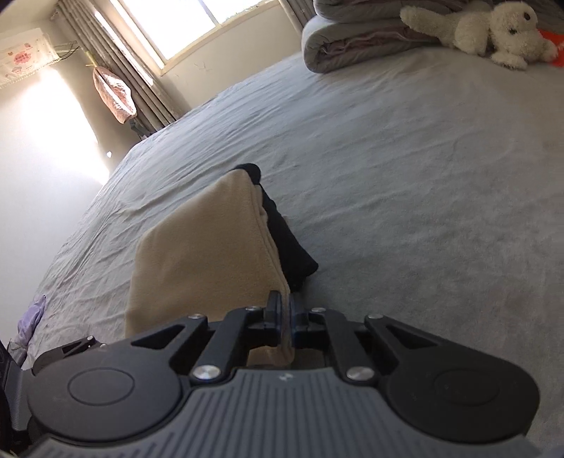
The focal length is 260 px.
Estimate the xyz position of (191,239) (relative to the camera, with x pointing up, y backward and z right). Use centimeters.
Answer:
(-0.3, -18.0, -6.6)

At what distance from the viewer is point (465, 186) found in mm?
179

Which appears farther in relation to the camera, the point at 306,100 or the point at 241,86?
the point at 241,86

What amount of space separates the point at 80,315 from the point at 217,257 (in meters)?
0.438

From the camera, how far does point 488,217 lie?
0.150 m

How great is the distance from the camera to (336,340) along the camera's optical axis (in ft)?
0.243

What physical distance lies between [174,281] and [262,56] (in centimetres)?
247.1

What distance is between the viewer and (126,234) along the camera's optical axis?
50.3 centimetres

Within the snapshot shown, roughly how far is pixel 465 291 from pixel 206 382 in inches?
5.86

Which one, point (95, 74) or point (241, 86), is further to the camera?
point (95, 74)

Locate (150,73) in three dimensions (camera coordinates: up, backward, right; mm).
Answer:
(1611, -2011, -1333)

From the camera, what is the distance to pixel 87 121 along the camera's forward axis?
5.926ft

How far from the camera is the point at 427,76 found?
0.328 m

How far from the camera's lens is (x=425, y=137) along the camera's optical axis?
24.5 cm

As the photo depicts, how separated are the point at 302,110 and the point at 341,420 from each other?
49.6 cm

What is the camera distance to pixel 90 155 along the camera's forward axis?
182.5cm

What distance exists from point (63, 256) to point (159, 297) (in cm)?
106.2

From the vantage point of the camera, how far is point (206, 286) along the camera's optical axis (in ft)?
0.537

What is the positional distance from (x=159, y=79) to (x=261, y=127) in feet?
7.937

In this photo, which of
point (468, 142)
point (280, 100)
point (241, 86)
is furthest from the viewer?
point (241, 86)

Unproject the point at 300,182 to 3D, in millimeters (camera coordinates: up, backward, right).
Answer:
(61, -301, 20)

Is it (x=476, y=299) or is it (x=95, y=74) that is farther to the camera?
(x=95, y=74)

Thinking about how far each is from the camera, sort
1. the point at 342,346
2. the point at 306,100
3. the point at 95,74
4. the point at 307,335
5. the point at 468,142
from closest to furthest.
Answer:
the point at 342,346
the point at 307,335
the point at 468,142
the point at 306,100
the point at 95,74
